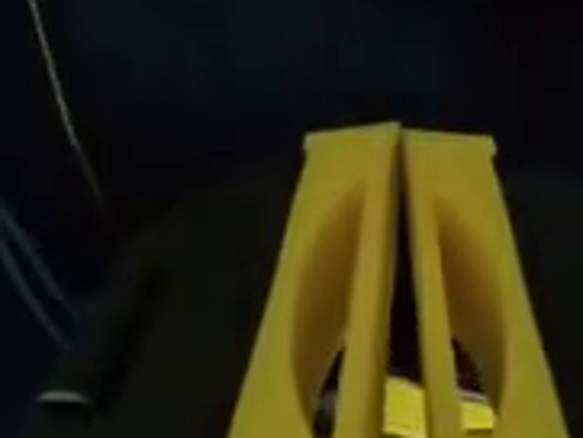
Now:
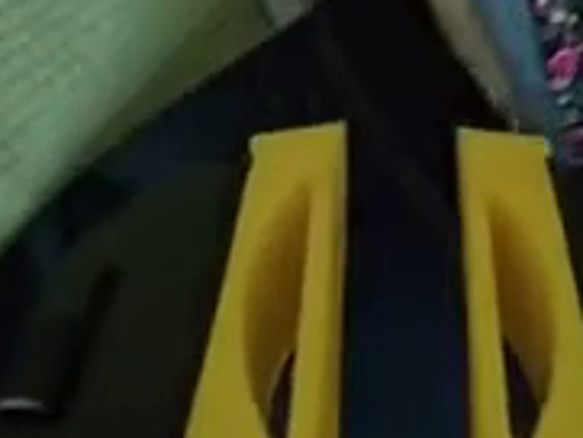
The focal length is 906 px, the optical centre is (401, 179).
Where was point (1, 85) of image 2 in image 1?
out of view
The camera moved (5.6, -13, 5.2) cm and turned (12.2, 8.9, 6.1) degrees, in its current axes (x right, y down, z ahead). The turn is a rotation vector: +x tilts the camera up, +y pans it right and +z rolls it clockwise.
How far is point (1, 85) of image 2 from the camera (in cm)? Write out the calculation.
In image 1: out of view, so can't triangulate
Estimated depth ≈ 37.7 cm
